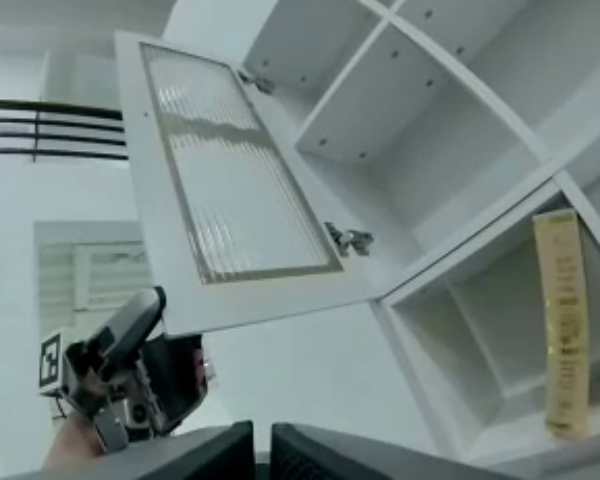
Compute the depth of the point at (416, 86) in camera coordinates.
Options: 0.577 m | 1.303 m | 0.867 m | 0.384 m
0.577 m
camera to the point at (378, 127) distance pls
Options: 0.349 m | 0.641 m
0.641 m
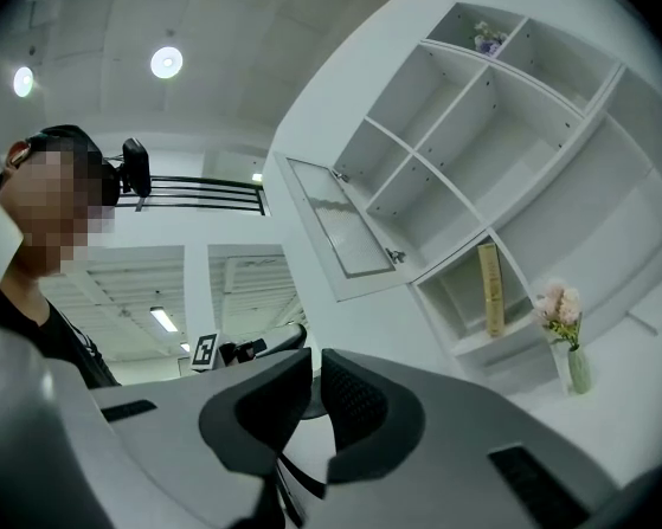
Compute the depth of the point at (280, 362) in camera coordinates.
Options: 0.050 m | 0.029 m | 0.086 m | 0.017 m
0.086 m
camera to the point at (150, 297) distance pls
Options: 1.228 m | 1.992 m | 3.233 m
1.992 m
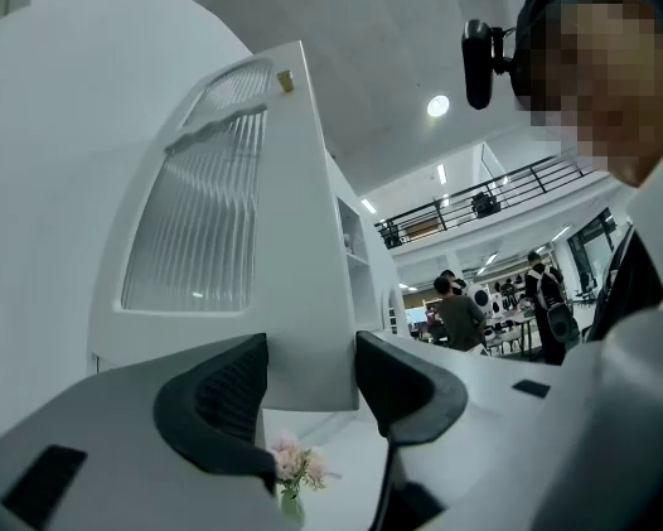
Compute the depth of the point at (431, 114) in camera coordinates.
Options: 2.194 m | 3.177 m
3.177 m
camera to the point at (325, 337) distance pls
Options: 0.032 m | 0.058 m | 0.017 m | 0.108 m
0.108 m
